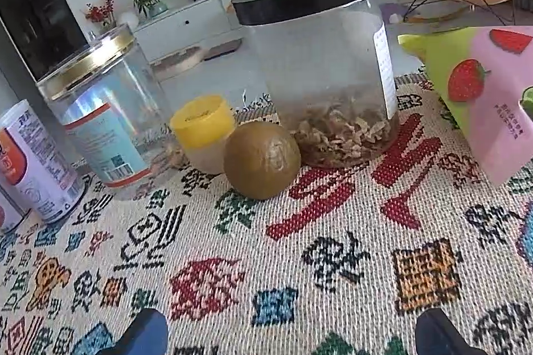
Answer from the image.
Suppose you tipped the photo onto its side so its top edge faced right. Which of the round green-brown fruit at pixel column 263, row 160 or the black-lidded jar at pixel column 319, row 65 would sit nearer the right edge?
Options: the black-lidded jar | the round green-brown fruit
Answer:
the black-lidded jar
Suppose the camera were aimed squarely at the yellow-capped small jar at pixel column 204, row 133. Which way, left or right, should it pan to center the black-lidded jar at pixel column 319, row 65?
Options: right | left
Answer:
right
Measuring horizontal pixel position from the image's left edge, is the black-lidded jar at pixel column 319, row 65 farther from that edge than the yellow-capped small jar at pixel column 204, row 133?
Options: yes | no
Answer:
yes
